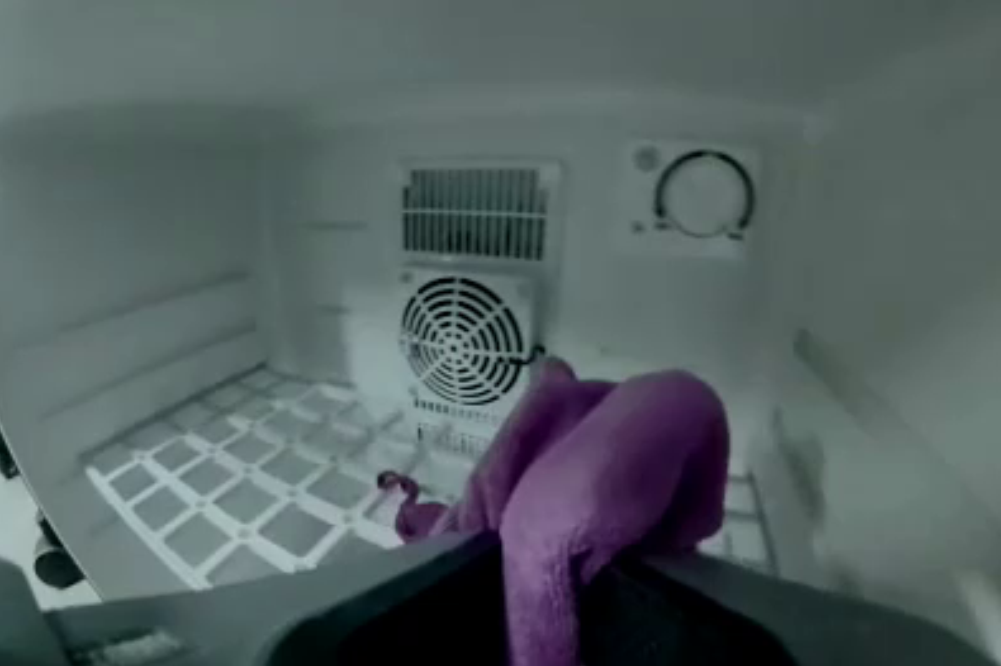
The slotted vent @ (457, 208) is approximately 4.5 centimetres in width.
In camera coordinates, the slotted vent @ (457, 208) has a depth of 18.7 centimetres.
